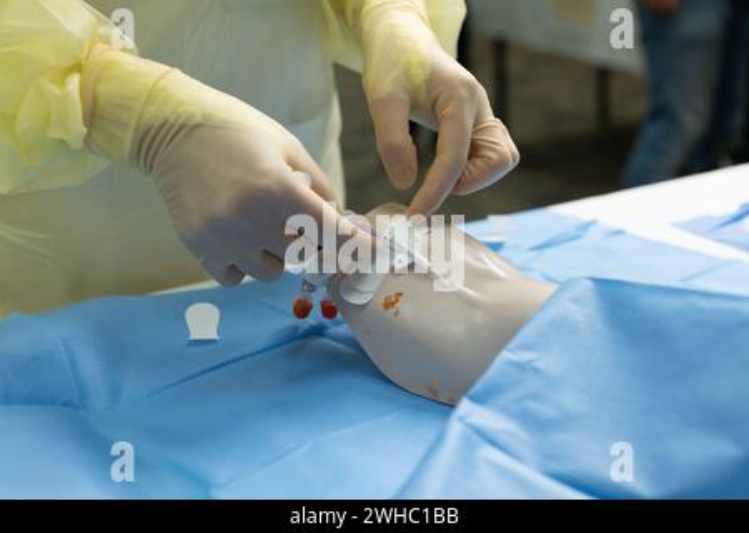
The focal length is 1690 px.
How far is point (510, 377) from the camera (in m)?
1.139
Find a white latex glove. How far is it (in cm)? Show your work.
Location: (207, 164)
Edge pixels: (87, 64), (343, 240)
Size in pixels = √((343 - 87)² + (240 - 64)²) = 311 px
Actual size ≈ 22.0 cm
Distance = focal length · actual size / size in pixels = 1690 · 22.0 / 311 = 119.5 cm
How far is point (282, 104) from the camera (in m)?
1.464
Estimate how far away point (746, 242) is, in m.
1.486
